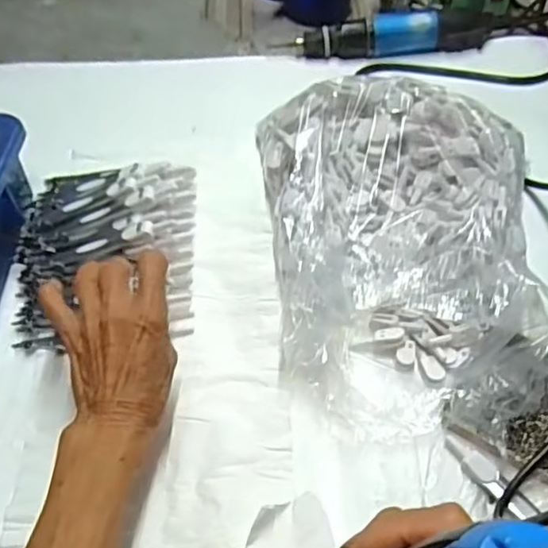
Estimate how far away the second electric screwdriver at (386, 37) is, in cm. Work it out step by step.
Edge pixels: (294, 42), (504, 25)
True size parallel to the image plane: about 22.7 cm
Size in the image = sqrt((504 - 294)^2 + (42 - 25)^2) = 211 px
Focal length: about 610 px
Depth = focal length * true size / size in the image = 610 * 22.7 / 211 = 65.6 cm
